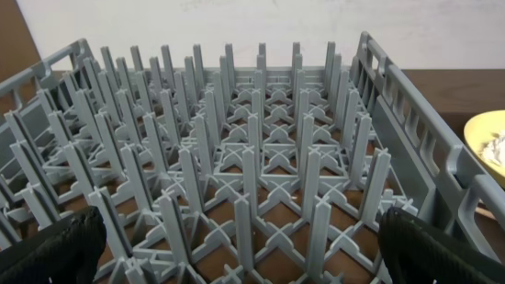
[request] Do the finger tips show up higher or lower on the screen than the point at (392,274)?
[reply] higher
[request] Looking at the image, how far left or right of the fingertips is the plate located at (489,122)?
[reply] right: 32.6 cm
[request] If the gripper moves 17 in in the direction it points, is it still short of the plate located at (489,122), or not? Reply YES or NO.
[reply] NO
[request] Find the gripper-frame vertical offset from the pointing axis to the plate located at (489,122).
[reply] down: 10.0 cm
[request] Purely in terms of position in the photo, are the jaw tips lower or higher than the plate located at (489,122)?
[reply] lower
